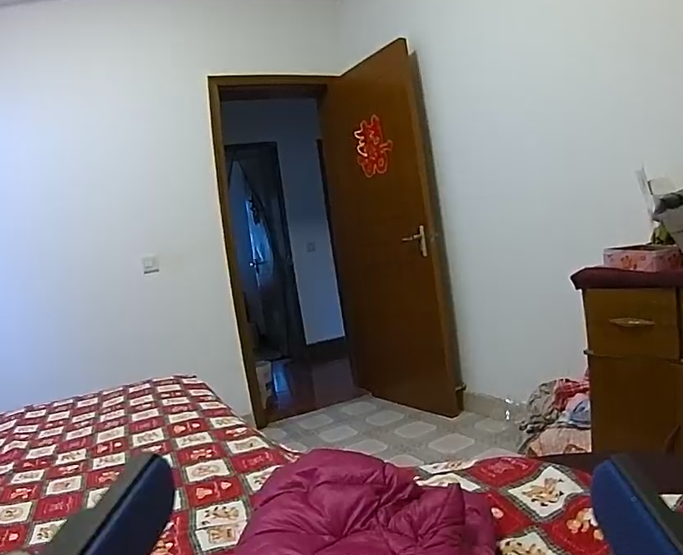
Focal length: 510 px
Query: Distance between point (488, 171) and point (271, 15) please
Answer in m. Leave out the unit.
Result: 1.643
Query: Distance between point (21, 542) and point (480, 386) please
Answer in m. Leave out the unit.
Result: 1.834
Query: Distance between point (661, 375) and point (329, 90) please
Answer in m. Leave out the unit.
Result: 2.355
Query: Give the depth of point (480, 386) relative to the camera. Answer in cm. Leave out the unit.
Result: 204.2
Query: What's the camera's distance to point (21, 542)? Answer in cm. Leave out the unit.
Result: 55.7
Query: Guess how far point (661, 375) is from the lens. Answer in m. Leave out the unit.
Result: 0.855
